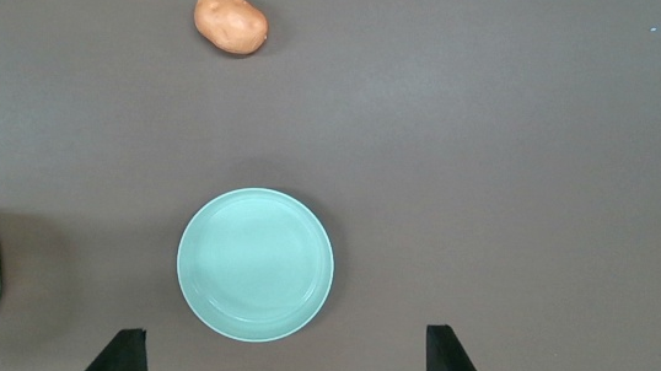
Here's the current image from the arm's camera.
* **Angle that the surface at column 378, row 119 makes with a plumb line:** 90°
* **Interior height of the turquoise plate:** 1.8 centimetres
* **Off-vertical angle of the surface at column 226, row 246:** 88°
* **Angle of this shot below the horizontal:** 84°
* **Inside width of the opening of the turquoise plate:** 18.6 centimetres
